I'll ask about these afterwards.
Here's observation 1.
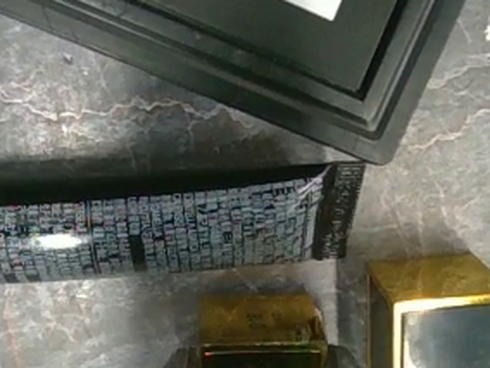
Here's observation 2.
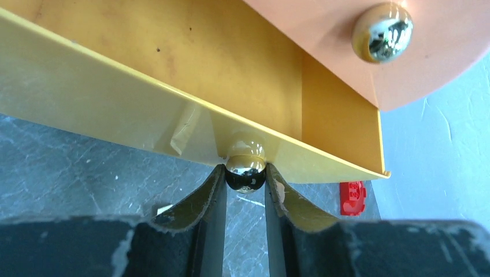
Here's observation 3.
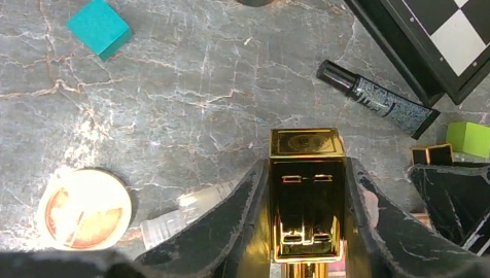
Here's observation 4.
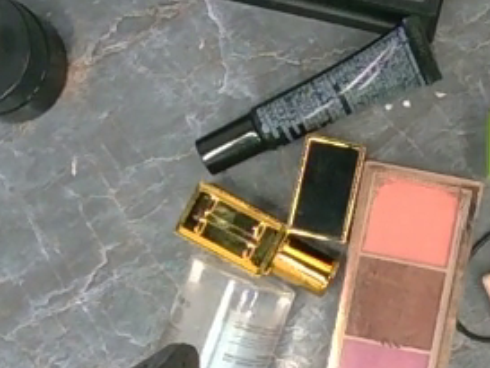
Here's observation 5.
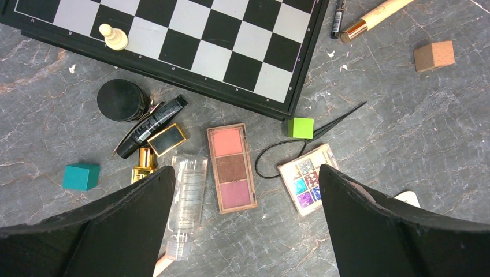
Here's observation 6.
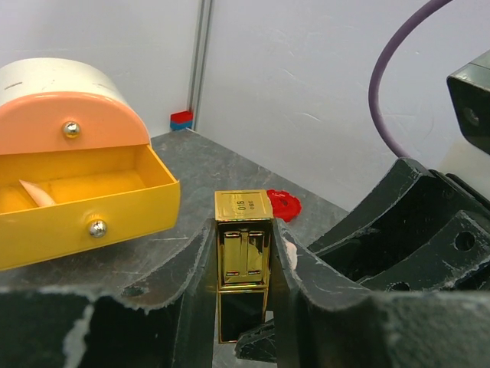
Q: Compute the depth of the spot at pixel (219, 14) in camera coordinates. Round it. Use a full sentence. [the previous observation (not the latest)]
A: Measured from the camera, the spot at pixel (219, 14) is 0.27 meters away.
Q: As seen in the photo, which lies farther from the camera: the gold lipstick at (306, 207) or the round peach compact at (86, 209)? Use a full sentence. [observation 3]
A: For the gold lipstick at (306, 207) versus the round peach compact at (86, 209), the deeper object is the round peach compact.
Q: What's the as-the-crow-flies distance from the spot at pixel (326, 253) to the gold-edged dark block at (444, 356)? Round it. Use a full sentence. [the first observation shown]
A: From the spot at pixel (326, 253) to the gold-edged dark block at (444, 356) it is 0.03 meters.
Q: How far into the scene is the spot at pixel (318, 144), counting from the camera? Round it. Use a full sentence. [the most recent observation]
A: The range from the camera to the spot at pixel (318, 144) is 0.81 meters.
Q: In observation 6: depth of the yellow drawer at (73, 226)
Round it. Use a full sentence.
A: Seen from the camera, the yellow drawer at (73, 226) lies at a depth of 0.39 meters.
